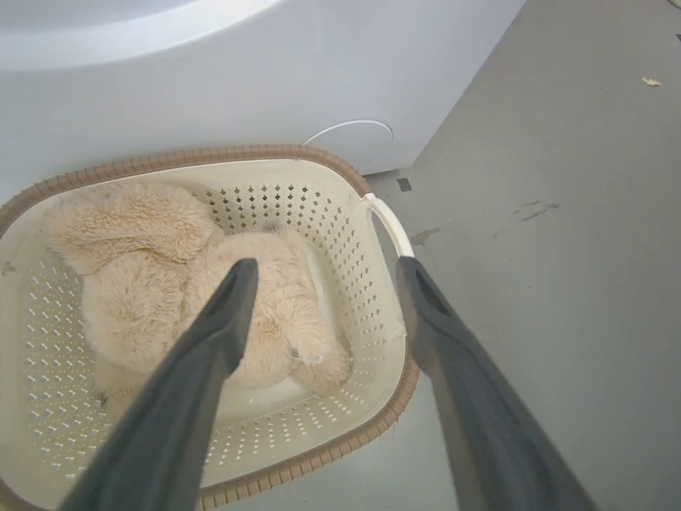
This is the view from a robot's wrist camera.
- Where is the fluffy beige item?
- The fluffy beige item is inside the cream basket.
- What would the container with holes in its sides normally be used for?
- It is normally used for holding or carrying laundry.
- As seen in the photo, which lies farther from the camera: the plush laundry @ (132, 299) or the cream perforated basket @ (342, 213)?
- Between the plush laundry @ (132, 299) and the cream perforated basket @ (342, 213), the object deeper in the scene is the cream perforated basket.
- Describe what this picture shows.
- Two dark gripper fingers reach over a cream perforated basket holding a fluffy beige item, on a grey floor beside a white appliance-like object.
